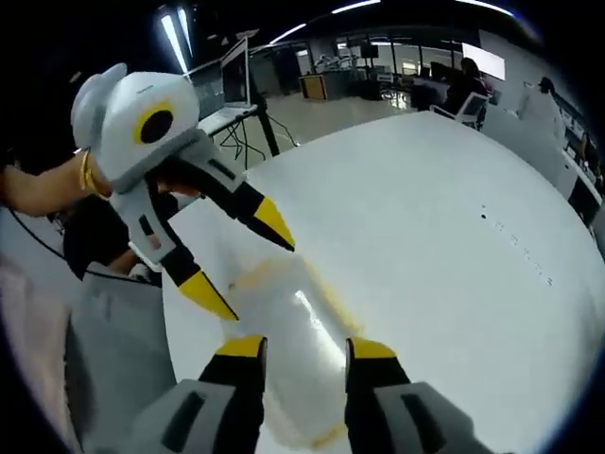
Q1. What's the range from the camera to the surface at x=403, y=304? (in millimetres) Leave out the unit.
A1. 218

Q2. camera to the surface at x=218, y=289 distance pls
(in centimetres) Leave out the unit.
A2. 28.8

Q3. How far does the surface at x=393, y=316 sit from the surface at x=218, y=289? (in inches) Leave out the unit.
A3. 10.0

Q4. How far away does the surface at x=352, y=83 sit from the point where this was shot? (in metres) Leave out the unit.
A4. 3.491

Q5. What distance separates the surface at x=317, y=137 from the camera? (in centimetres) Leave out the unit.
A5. 231.4

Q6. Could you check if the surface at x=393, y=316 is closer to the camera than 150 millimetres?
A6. no

